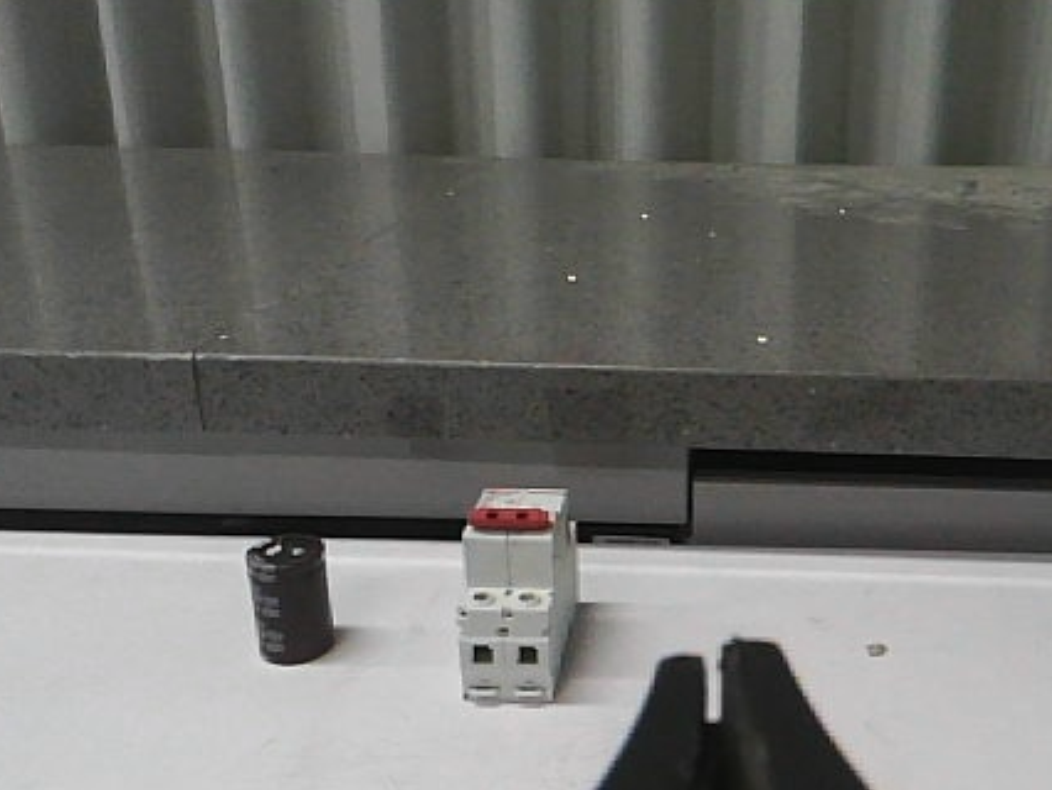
**Question:** So how long's the capacitor? Round it.
**Answer:** About 2 in.

